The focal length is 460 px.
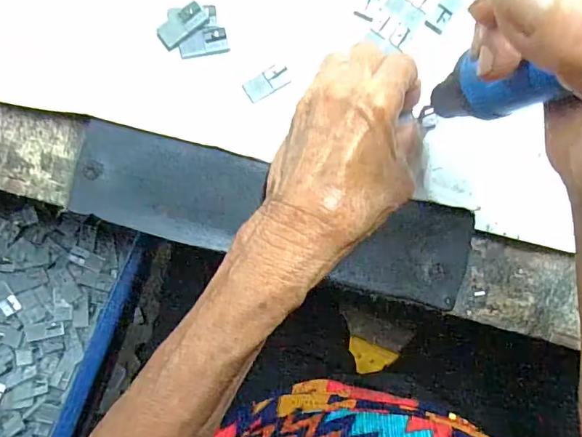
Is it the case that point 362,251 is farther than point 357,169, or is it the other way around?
point 362,251

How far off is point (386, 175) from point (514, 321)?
13.2 cm

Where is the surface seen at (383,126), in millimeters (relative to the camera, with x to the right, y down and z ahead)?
(40, -40, 201)

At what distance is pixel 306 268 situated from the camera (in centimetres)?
20.4

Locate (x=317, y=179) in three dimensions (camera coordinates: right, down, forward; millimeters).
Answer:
(12, -17, 202)

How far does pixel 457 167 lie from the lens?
0.271 metres

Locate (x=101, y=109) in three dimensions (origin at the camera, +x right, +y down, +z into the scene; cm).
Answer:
(-9.8, -5.7, 24.5)

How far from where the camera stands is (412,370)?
17.98 inches

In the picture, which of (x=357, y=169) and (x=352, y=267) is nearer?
(x=357, y=169)

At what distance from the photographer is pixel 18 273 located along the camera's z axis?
0.389 metres

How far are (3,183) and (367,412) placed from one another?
243 millimetres

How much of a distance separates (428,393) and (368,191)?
0.321m

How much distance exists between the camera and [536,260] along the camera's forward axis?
10.69 inches

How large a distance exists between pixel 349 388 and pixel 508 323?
120mm

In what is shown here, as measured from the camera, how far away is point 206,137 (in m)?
0.251

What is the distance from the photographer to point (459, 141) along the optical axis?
274 millimetres

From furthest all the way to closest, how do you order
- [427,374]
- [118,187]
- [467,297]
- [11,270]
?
[427,374] > [11,270] > [467,297] > [118,187]

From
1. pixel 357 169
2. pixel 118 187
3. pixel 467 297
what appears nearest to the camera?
pixel 357 169

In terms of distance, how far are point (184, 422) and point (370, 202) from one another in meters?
0.129

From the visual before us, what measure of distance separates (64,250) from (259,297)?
0.857ft

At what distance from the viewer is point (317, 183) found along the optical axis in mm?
202

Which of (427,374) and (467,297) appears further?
(427,374)

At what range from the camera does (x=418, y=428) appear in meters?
0.275
